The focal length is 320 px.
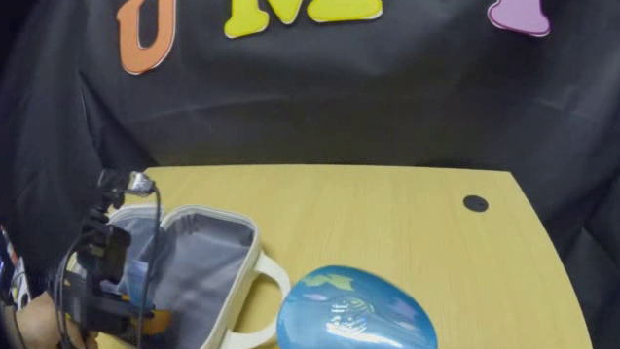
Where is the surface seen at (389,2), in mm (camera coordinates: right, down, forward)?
(147, -413, 560)

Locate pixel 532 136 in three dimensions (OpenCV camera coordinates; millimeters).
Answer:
(542, -133, 653)

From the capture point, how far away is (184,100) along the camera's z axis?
74.5 cm

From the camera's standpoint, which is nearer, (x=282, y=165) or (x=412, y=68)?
(x=412, y=68)

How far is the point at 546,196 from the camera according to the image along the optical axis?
0.741 metres

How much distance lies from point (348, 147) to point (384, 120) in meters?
0.117

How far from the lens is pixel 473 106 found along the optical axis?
64.5cm

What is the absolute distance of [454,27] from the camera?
554 mm

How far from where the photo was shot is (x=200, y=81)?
717 mm

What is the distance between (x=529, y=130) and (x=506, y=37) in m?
0.271

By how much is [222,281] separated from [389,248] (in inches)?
11.00

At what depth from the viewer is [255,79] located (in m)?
0.707

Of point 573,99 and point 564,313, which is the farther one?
point 573,99

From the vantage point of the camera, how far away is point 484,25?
0.533 meters

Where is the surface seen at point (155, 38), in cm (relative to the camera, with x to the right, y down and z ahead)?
(-38.7, -39.9, 66.1)

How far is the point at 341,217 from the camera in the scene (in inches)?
23.46

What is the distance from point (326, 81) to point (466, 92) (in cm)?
30.9

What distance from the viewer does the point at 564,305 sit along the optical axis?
1.097ft

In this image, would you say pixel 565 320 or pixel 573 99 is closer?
pixel 565 320

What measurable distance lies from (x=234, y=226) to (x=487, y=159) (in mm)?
619
